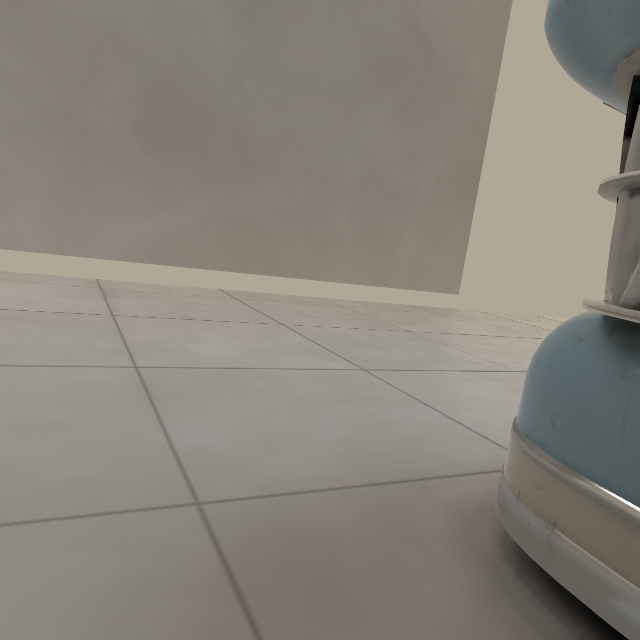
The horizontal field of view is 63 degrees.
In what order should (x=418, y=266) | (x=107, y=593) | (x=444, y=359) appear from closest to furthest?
(x=107, y=593) < (x=444, y=359) < (x=418, y=266)

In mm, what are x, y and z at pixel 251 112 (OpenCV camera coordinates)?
(-259, -785, 1961)

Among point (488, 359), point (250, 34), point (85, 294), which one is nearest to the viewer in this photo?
point (488, 359)

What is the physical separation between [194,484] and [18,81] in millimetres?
1752

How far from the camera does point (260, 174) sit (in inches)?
79.70

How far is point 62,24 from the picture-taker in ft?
5.401

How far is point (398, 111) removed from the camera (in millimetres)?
2234

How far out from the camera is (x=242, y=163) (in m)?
1.985

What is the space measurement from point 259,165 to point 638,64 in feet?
6.099

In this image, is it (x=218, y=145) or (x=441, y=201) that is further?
(x=441, y=201)

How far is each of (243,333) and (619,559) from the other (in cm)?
72.3

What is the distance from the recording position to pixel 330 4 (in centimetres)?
201.0

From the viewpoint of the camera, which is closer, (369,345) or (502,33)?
(369,345)

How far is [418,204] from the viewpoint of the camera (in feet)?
7.795

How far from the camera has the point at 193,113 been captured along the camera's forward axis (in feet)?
6.140

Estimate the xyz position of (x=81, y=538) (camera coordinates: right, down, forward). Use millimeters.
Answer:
(-133, 122, 289)

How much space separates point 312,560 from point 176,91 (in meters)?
1.871

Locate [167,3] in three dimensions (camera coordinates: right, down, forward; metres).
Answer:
(-0.519, -1.077, 1.764)

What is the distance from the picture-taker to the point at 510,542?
0.348m

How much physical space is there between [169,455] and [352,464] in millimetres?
149

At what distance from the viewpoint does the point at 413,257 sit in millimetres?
2423

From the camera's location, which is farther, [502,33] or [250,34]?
[502,33]

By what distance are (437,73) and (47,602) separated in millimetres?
2461
